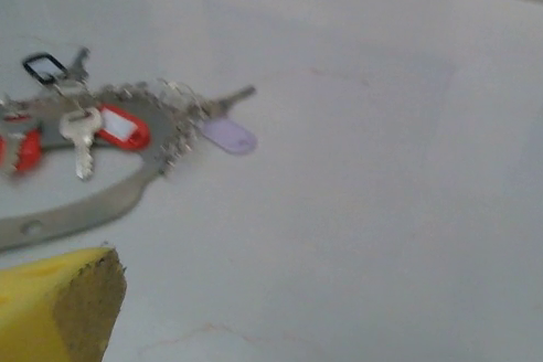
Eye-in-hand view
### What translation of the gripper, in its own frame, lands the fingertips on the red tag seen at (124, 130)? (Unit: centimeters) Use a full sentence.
The TCP reaches the red tag seen at (124, 130) after a tool-frame translation of 14.0 cm to the left, 6.4 cm down and 18.0 cm forward.

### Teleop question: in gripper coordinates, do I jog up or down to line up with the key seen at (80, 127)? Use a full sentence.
For pointing at the key seen at (80, 127), the required vertical shift in the gripper's frame is down.

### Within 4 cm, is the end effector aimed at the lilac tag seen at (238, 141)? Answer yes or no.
no

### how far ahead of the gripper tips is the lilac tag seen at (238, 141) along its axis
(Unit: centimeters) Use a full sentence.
The fingertips would draw level with the lilac tag seen at (238, 141) after a forward move of 18.2 cm.

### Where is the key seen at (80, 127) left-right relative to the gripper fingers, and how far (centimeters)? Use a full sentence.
For the fingers to line up with the key seen at (80, 127), the hand should shift 16.9 cm to the left.

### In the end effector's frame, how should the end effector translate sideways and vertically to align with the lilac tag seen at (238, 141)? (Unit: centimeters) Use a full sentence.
In the tool frame, pointing the fingers straight at the lilac tag seen at (238, 141) calls for a shift of 6.5 cm to the left and 7.3 cm down.

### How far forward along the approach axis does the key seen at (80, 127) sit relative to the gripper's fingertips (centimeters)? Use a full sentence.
Depth-wise, along the approach, the key seen at (80, 127) lies in front of the fingers by 18.0 cm.

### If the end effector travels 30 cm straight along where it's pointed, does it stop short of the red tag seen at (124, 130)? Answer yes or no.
no

